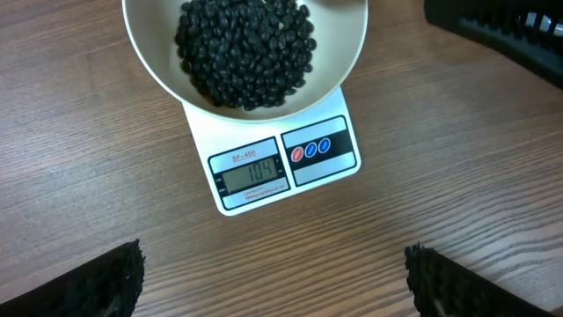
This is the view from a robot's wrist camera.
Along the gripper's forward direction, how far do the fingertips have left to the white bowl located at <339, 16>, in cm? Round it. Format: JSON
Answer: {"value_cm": 19}
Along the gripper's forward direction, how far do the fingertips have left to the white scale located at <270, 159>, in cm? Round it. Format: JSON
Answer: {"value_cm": 18}
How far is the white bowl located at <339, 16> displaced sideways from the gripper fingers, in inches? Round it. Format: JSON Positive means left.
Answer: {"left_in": -2}
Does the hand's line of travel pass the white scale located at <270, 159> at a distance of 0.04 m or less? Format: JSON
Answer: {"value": false}
